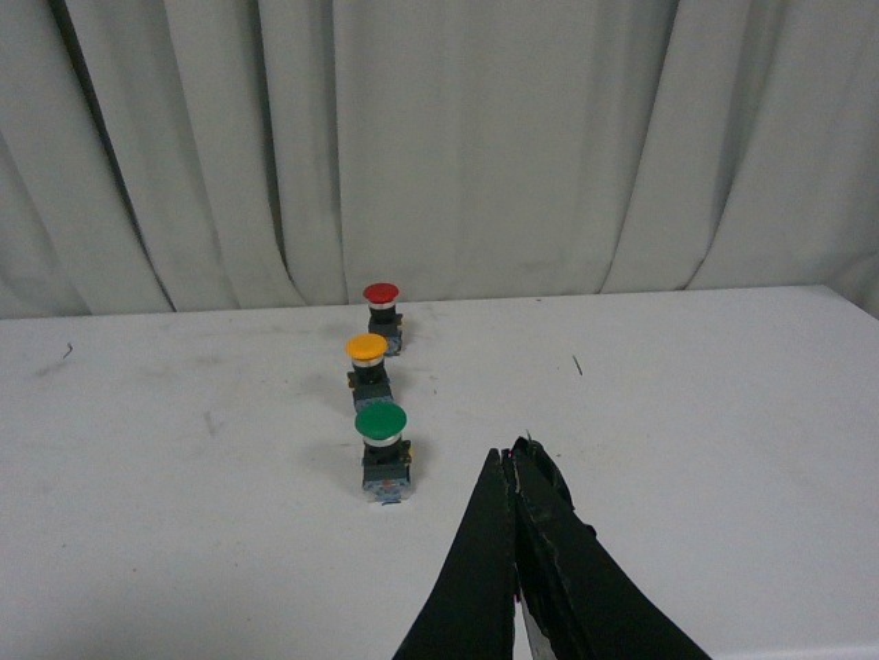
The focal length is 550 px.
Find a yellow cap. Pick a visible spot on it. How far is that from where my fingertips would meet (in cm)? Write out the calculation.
Where the fingertips would meet: at (483, 459), depth ~ 10.0 cm
Yellow cap: at (367, 347), depth ~ 48.8 cm
Forward = object depth - fingertip depth = 48.8 - 10.0 = 38.8 cm
Right of the fingertips ~ -7.3 cm
Down from the fingertips ~ -1.3 cm
Total distance = sqrt(forward**2 + right**2 + down**2) = sqrt(38.8**2 + (-7.3)**2 + (-1.3)**2) = 39.5 cm
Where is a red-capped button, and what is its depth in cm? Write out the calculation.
Pixel: (382, 292)
Opposite edges: (363, 295), (398, 291)
Span in the image = sqrt((398 - 363)**2 + (295 - 291)**2) = 35 px
Real span ~ 3.8 cm
Distance = focal length * real span / span in the image = 550 * 3.8 / 35 = 59.7 cm
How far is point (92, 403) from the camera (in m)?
0.56
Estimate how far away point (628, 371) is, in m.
0.58
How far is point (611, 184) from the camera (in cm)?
63.4
